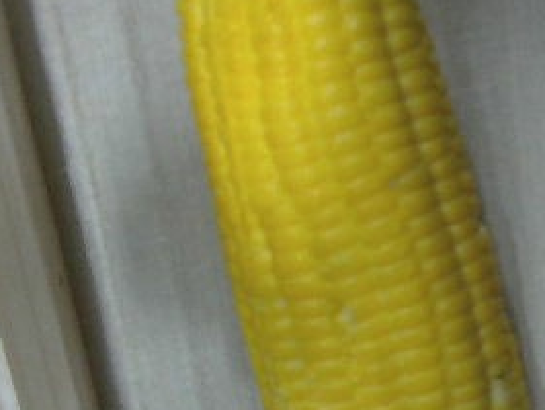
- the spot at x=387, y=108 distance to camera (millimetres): 150
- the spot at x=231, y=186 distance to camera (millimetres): 157
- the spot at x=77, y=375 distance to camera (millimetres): 207
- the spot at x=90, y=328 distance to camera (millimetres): 212
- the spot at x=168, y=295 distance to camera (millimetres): 209
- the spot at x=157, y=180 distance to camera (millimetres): 202
